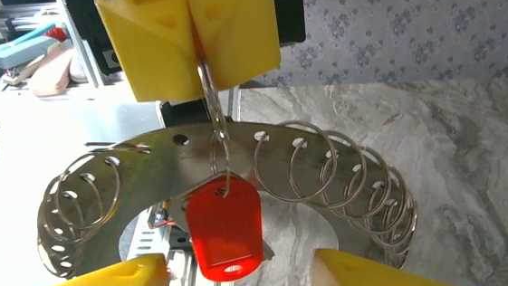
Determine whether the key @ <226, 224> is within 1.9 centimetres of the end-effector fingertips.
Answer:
no
